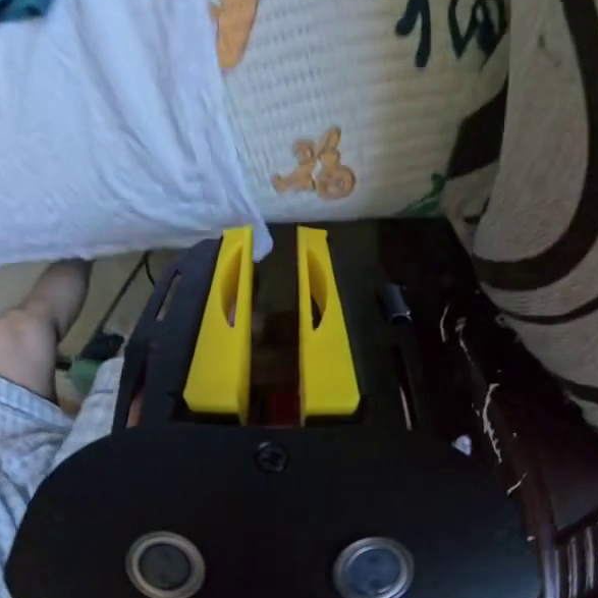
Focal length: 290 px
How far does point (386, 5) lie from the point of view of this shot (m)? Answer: 0.094 m
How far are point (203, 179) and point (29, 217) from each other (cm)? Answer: 20.9 cm
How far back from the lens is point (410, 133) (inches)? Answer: 5.9 in
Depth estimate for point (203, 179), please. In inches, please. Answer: 6.7 in
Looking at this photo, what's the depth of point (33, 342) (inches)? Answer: 14.8 in
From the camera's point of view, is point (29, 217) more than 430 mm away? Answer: nope
